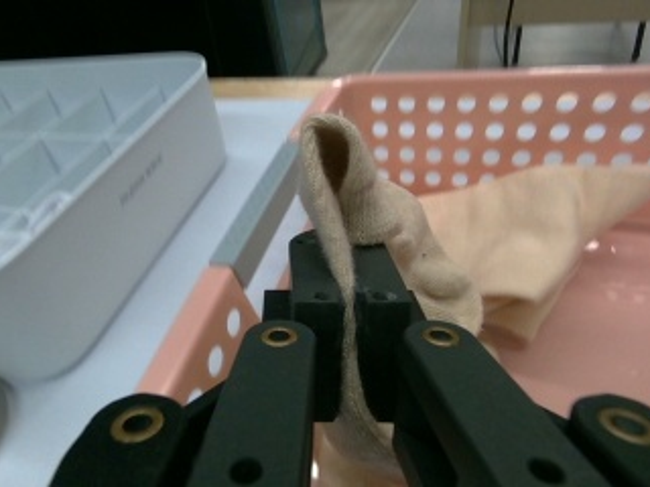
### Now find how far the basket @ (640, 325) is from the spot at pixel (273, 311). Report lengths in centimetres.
~19 cm.

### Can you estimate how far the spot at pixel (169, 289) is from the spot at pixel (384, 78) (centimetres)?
~17 cm.

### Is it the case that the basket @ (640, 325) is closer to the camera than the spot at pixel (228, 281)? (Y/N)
N.

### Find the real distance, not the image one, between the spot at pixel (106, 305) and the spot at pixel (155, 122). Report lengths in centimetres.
~11 cm.

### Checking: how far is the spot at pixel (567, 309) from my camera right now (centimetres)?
~21 cm.

